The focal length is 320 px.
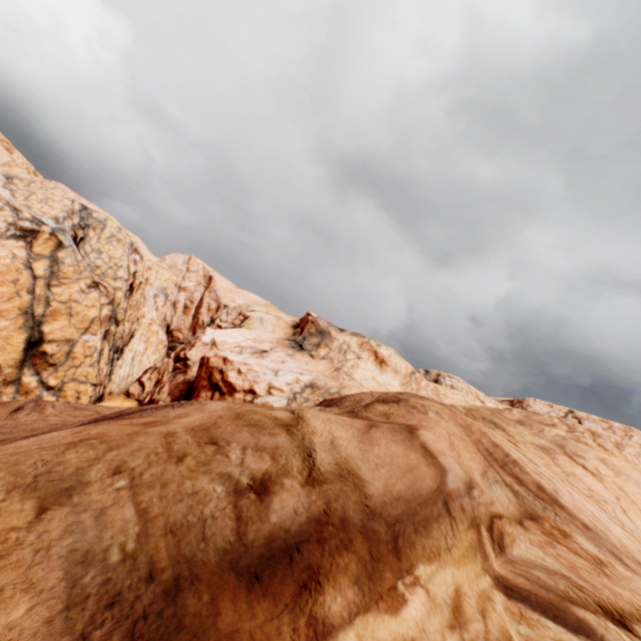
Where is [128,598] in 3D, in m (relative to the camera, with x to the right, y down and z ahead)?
(-1.25, 1.81, 2.08)

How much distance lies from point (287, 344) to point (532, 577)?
3400cm

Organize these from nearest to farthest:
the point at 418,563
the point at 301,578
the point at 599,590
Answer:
the point at 301,578 < the point at 418,563 < the point at 599,590

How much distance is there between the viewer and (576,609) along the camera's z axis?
326 cm

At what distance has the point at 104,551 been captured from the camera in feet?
7.59

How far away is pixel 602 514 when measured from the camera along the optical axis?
19.2ft

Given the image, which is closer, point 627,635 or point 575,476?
point 627,635

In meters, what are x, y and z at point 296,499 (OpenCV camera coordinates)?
(-0.23, 1.71, 3.07)

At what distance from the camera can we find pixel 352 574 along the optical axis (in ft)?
9.16

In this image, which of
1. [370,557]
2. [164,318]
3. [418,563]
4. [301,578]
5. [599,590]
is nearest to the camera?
[301,578]

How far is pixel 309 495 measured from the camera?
3.15 meters

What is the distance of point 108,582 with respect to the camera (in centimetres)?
212

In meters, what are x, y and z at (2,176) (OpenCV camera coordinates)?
(-22.84, -10.32, 23.02)

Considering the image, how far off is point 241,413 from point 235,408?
1.19 ft

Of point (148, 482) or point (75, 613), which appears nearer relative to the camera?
point (75, 613)

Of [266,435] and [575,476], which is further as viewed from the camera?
[575,476]

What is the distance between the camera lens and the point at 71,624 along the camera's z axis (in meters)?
1.83

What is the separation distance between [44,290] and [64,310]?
1940 millimetres

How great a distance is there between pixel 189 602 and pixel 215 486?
1013 mm

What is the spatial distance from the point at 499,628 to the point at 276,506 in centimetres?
238

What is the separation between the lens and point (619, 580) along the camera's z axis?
3955 mm

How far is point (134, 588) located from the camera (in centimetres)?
215

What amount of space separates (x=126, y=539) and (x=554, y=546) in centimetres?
517
